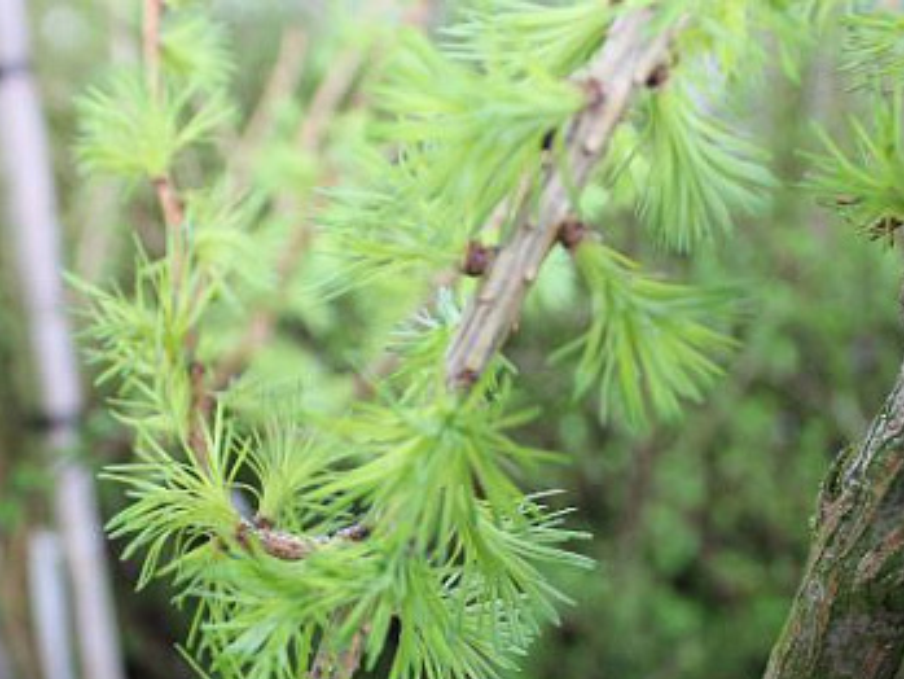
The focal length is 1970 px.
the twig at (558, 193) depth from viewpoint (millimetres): 303
